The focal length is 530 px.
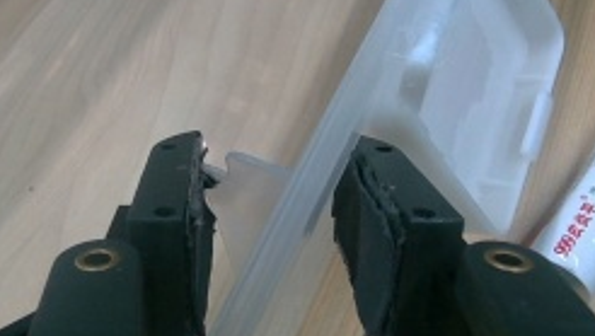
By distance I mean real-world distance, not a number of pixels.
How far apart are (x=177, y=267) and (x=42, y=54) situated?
19.5 centimetres

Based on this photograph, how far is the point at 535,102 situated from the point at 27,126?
0.199m

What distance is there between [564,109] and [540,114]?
0.015 m

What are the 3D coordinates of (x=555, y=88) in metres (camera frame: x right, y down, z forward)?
(0.097, -0.030, 0.214)

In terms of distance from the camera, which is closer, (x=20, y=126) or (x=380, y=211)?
(x=380, y=211)

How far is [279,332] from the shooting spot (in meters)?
0.167

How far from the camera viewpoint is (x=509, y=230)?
0.604 feet

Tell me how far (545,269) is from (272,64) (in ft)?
0.546

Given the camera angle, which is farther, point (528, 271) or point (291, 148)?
point (291, 148)

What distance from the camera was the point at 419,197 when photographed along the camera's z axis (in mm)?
86

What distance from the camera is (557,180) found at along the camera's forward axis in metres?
0.194

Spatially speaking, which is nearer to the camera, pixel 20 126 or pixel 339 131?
pixel 339 131

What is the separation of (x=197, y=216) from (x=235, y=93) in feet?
0.442

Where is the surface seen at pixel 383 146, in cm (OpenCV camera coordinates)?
(1.6, -0.4, 10.3)

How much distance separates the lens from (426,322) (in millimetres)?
83

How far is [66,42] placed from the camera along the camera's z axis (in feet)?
0.771

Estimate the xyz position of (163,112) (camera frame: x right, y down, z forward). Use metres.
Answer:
(-0.056, -0.023, 0.213)

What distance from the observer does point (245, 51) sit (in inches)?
9.01

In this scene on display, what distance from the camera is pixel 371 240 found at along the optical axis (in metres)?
0.089

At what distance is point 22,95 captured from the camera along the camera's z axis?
0.219m

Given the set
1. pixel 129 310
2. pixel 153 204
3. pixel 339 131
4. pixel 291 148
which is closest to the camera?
pixel 129 310

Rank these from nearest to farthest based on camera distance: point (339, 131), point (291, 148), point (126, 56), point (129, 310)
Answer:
point (129, 310) → point (339, 131) → point (291, 148) → point (126, 56)

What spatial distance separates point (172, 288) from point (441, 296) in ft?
0.135
